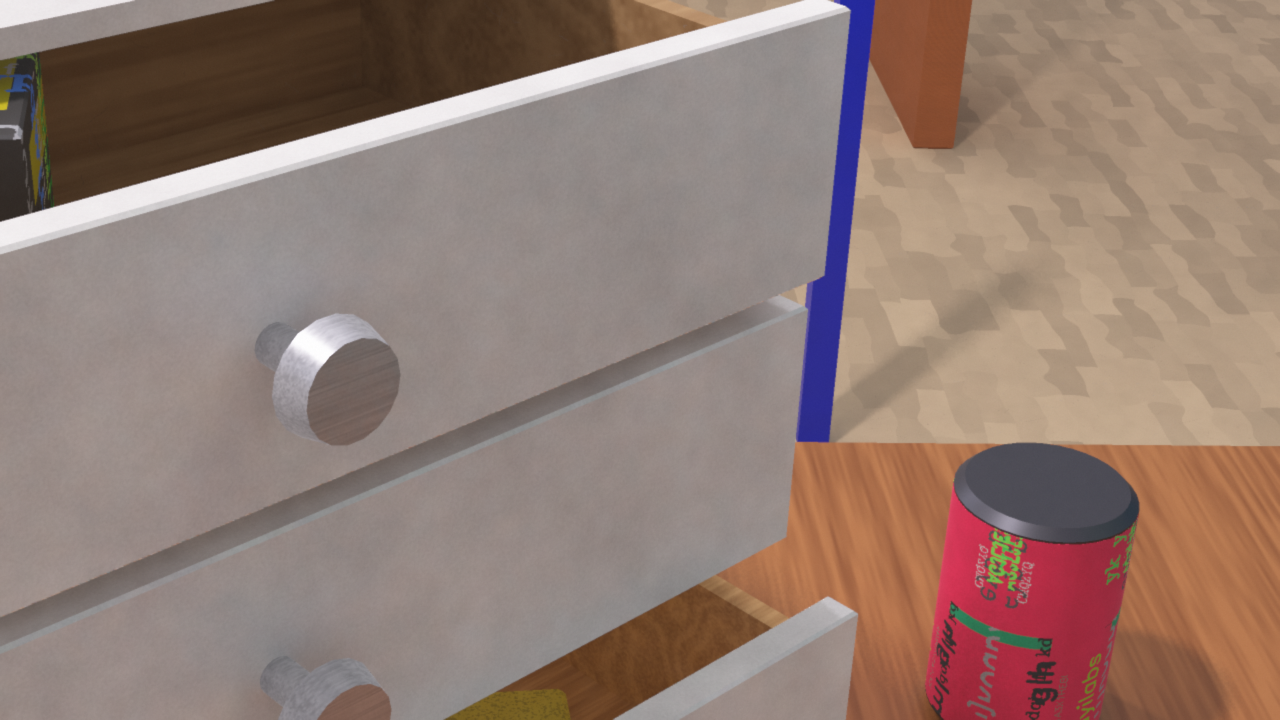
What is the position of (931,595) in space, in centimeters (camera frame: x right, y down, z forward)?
(13.5, 10.9, 91.7)

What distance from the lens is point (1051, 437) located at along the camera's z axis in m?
2.40

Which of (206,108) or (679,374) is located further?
(206,108)

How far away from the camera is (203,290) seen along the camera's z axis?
405mm

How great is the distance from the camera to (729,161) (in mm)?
511

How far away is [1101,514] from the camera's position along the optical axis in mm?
777

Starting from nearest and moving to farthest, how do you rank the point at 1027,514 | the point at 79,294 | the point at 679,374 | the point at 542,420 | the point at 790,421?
the point at 79,294
the point at 542,420
the point at 679,374
the point at 790,421
the point at 1027,514

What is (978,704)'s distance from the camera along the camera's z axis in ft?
2.66

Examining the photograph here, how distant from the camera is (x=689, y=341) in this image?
545mm

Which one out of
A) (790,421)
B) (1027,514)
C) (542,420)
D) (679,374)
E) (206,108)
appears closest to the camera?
(542,420)

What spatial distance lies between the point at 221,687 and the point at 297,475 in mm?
55

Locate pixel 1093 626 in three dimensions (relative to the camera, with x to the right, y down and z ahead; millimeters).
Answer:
(181, 106, 790)

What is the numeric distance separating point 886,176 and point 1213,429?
837mm

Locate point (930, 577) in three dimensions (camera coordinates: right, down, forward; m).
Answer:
(0.136, 0.102, 0.931)

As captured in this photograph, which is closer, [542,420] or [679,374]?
[542,420]

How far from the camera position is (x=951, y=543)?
0.80 m

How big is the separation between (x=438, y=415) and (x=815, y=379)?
6.079ft

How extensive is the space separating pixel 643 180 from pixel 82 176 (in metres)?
0.20

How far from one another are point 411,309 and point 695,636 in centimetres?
22.2

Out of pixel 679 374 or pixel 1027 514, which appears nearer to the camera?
pixel 679 374

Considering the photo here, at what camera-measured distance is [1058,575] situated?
2.534 feet

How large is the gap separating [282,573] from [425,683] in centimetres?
6.7

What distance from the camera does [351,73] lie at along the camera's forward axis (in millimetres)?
671
